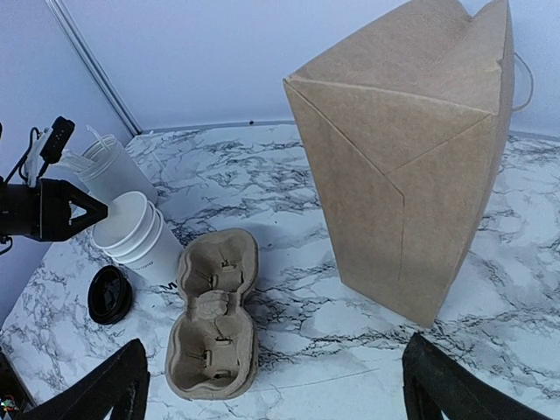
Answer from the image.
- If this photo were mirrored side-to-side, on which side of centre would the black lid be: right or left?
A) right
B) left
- A
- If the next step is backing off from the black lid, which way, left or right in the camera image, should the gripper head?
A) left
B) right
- B
